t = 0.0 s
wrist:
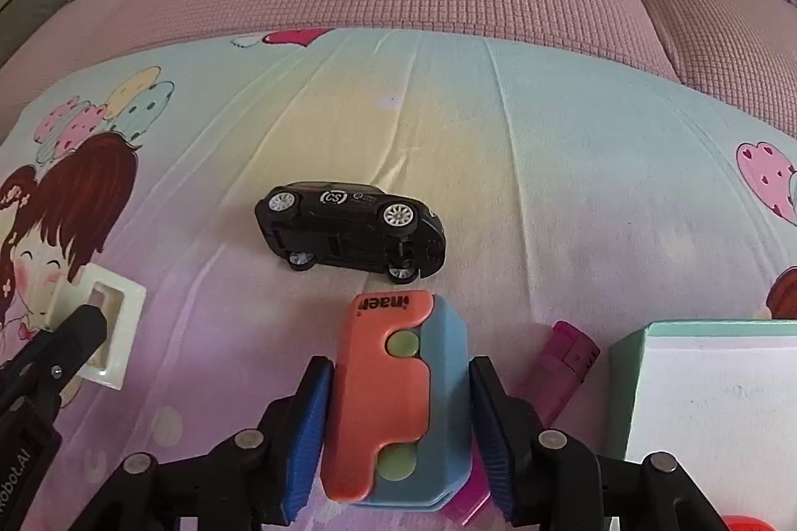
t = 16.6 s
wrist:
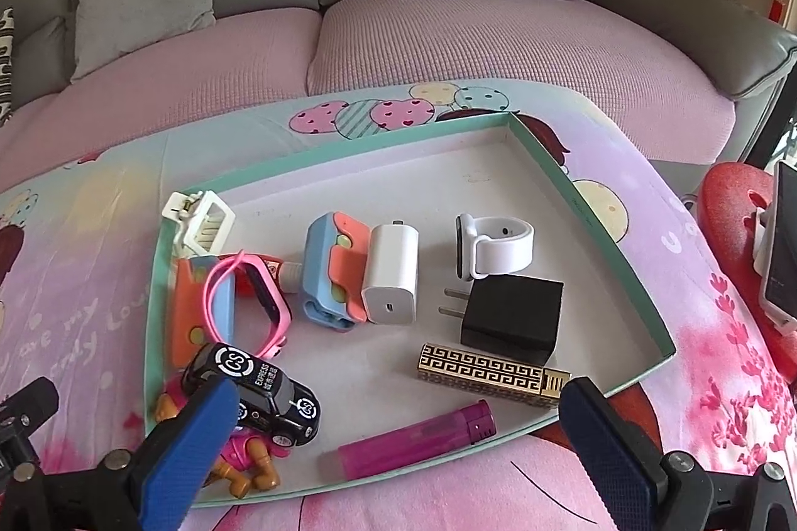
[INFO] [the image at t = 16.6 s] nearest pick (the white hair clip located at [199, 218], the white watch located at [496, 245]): The white watch
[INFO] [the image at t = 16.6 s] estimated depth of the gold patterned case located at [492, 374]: 7.2 inches
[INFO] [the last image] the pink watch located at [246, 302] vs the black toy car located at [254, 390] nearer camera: The black toy car
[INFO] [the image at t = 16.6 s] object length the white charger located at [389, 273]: 2.2 inches
